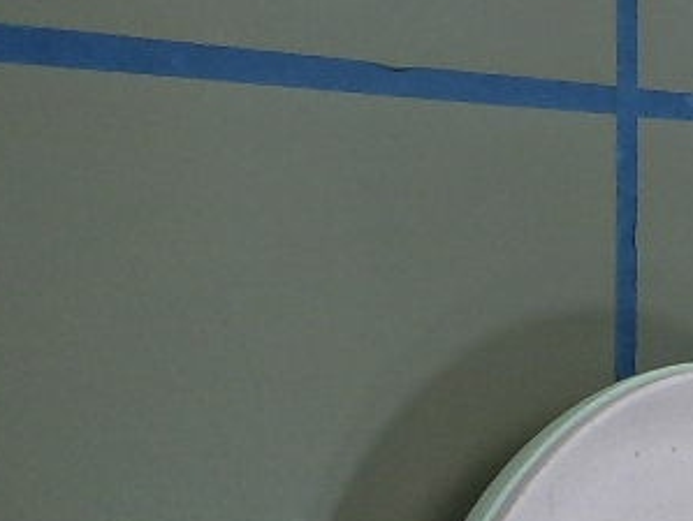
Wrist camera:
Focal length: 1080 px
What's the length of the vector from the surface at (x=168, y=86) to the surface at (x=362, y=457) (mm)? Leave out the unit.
124
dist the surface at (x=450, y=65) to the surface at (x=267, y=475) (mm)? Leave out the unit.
138
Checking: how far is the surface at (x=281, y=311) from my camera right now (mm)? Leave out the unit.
313
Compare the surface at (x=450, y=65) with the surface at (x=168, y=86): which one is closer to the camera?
surface at (x=168, y=86)
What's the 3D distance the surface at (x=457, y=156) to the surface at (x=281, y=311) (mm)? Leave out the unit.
77
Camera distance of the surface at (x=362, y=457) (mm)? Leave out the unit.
328
